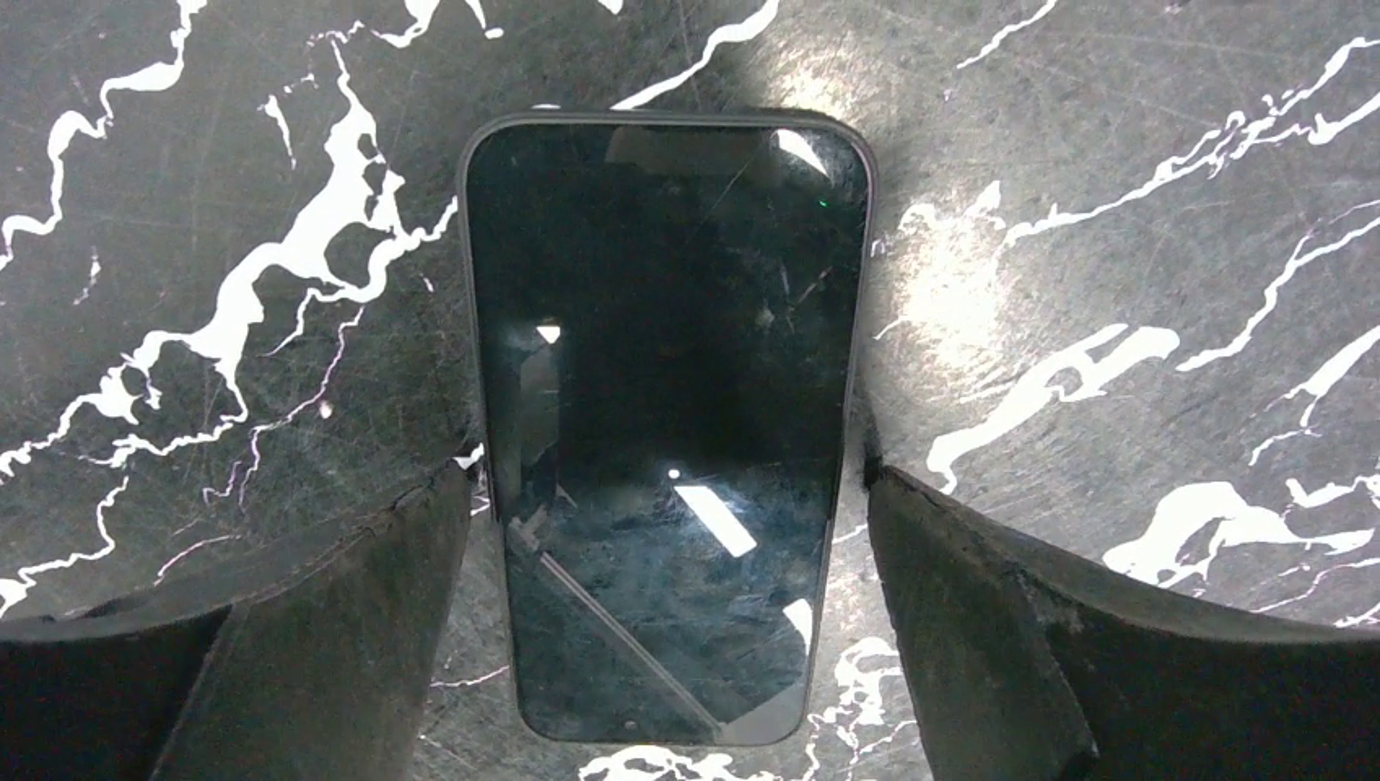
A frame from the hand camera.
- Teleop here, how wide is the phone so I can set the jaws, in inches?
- 2.8 inches
